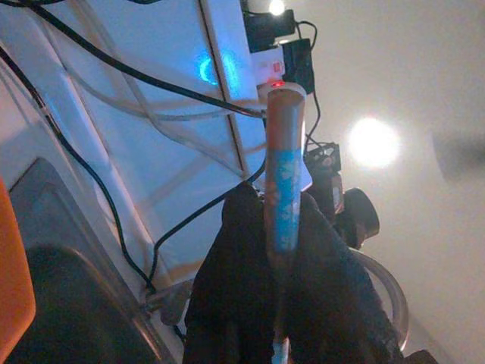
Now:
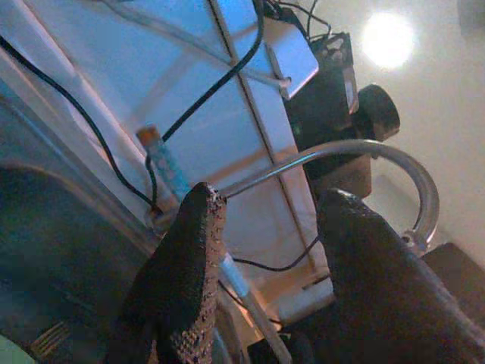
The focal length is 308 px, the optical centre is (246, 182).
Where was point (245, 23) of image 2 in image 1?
[256, 141]
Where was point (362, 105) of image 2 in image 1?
[347, 206]
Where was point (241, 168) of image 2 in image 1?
hidden
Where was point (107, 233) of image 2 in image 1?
[103, 308]
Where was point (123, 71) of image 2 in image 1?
[148, 164]
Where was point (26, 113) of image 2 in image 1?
[66, 196]
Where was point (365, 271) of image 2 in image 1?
on the gripper
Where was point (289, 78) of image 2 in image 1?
hidden
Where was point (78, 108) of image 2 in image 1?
[103, 190]
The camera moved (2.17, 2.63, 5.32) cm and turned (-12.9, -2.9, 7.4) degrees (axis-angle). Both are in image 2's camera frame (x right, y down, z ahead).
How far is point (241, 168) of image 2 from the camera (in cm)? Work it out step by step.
In image 1: hidden, so can't triangulate
Depth ≈ 46.6 cm
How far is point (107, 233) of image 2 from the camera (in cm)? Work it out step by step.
In image 1: (103, 308)
Lens distortion: small
With the camera's turn undone = (103, 308) rotated by (12.9, 2.9, -7.4) degrees = (142, 246)
Shift in x = 142 - 107 = 35 px
Pixels from centre = 142 - 246 = -104 px
Depth = (focal length * move right - pixels from centre * move ahead) / shift = (308 * 2.17 - (-104) * 5.32) / 35 = (668.36 - (-553.28)) / 35 = 1221.64 / 35 = 34.9 cm
